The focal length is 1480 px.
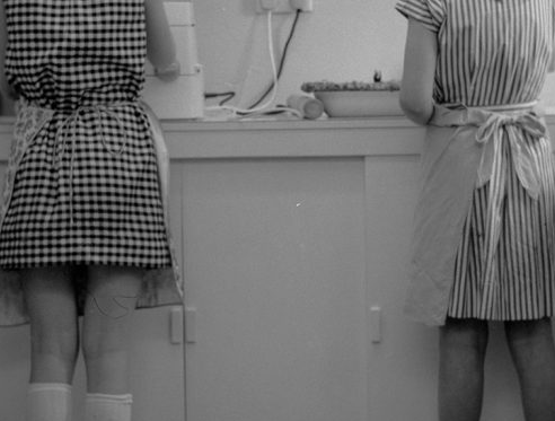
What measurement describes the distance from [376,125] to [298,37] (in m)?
0.58

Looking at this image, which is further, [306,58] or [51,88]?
[306,58]

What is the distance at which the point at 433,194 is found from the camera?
2.97 meters

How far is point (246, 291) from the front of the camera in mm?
3203

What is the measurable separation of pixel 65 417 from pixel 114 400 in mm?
105

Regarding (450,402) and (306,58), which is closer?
(450,402)

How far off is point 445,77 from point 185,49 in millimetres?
594

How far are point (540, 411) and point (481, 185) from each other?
0.49 meters

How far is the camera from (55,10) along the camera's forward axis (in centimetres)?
285

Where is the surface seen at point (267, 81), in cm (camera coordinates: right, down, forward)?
(-2, -32, 366)

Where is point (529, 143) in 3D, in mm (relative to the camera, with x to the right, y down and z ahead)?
(503, -133, 2948)

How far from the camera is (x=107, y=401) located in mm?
2979

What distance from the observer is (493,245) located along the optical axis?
2.92m

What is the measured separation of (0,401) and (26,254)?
51 cm

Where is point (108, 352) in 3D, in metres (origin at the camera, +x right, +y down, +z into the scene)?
(-0.34, 0.29, 2.97)

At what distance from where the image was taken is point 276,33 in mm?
3647

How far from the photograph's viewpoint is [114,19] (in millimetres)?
2866

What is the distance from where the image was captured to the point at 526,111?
2952 mm

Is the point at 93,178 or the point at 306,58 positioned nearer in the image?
the point at 93,178

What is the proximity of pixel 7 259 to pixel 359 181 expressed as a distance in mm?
778

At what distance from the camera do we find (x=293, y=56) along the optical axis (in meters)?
3.65
